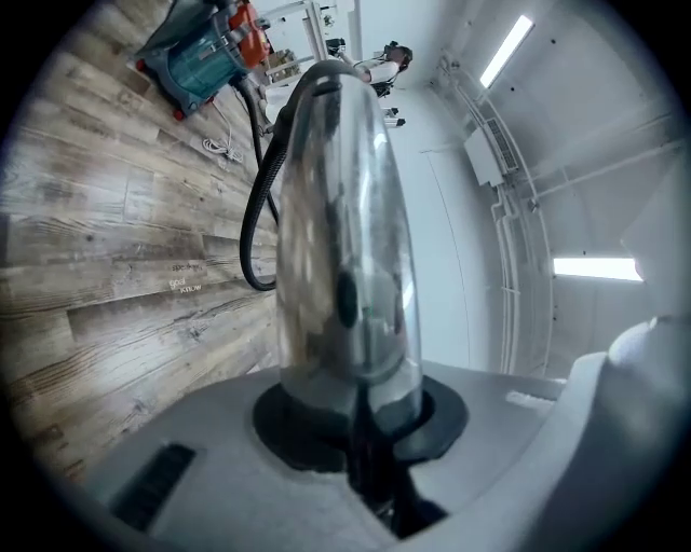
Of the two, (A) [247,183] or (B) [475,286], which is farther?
(B) [475,286]

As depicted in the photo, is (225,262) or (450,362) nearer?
(225,262)

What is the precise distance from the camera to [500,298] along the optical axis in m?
2.394

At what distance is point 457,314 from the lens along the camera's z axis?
2.489 meters

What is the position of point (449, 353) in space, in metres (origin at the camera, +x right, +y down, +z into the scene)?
(1.783, 1.442, 2.541)

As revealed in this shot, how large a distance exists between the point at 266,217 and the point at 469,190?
312.5cm

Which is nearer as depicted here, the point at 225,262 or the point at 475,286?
the point at 225,262

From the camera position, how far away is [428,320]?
253.1 cm

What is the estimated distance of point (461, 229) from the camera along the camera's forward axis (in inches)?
94.20

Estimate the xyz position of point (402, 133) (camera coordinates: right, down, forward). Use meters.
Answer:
(0.913, -2.518, 2.330)

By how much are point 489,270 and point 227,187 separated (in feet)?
11.591

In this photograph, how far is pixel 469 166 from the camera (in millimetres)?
2263

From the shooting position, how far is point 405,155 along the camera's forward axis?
93.37 inches

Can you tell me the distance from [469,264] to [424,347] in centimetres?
161.0

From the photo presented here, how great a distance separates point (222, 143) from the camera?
1.948ft

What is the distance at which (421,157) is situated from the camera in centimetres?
235.1

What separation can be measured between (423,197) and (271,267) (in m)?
2.522
